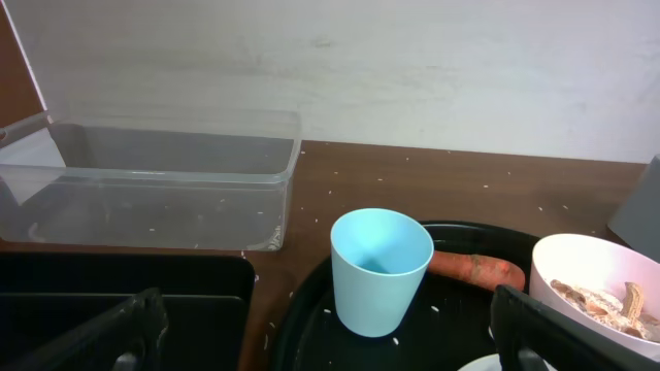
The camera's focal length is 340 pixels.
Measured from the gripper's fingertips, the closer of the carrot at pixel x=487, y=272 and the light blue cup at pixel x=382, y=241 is the light blue cup.
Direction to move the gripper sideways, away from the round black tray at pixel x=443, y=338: left.
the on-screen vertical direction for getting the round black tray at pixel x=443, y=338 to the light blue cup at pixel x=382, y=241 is up
